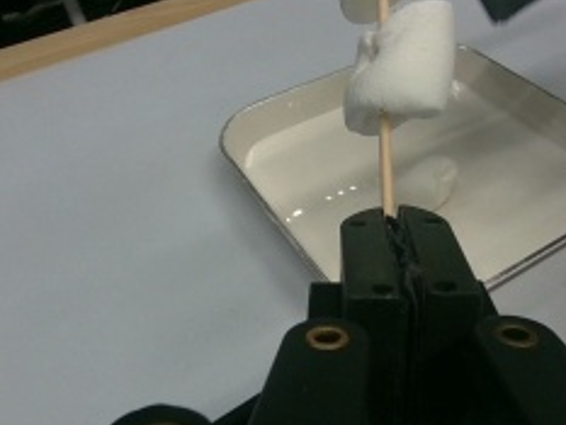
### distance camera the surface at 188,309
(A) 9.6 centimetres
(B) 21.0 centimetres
B

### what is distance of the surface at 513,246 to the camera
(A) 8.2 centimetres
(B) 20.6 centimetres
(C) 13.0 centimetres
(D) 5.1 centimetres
B

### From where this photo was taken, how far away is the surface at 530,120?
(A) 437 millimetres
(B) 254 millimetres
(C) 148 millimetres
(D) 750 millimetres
B

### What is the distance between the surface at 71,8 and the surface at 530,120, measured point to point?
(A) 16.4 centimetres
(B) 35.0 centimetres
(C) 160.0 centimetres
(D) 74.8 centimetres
C

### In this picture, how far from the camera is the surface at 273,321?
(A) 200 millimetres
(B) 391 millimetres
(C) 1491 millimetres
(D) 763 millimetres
A

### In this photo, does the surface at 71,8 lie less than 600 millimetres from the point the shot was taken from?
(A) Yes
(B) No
B

